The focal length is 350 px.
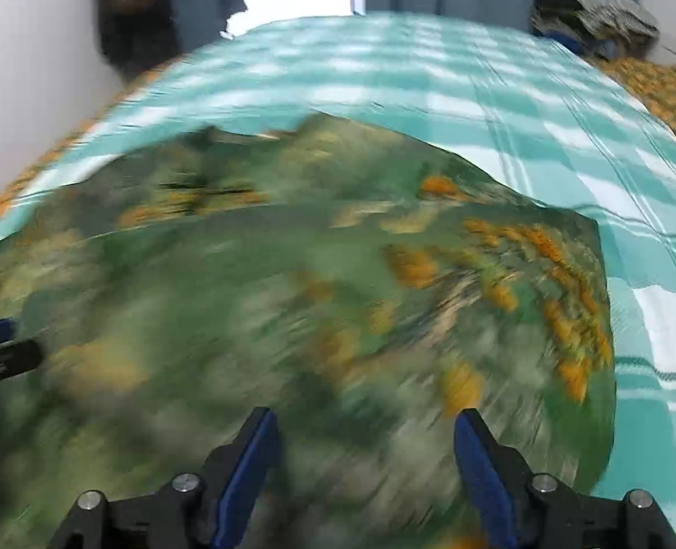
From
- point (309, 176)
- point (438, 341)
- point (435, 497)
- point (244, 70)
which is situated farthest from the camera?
point (244, 70)

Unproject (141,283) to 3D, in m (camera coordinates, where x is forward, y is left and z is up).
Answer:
(0.172, 0.110, -0.002)

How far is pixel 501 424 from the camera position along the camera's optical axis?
0.354 ft

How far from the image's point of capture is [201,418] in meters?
0.121

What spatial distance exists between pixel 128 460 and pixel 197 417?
0.041 meters

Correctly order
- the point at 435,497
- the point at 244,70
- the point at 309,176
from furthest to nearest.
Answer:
the point at 244,70 → the point at 309,176 → the point at 435,497

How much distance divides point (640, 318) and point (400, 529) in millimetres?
216

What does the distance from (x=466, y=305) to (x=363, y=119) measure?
0.297 m

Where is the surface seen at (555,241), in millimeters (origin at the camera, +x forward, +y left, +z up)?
(164, -119, 22)

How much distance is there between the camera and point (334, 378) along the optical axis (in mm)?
130

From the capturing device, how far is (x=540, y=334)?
13.0cm

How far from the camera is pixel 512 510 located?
57 mm

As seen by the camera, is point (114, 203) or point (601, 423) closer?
point (601, 423)

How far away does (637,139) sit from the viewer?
0.363m

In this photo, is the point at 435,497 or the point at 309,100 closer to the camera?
the point at 435,497

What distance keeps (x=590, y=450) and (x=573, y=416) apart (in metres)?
0.018

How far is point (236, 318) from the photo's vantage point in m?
0.153

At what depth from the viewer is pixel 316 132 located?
0.959 ft

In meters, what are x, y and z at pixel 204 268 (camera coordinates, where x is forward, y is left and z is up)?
(0.175, 0.071, 0.004)

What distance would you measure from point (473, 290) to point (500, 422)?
6.1 centimetres

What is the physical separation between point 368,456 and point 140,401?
10.0 centimetres

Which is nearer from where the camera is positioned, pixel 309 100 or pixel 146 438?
pixel 146 438

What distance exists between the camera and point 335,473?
0.107 metres
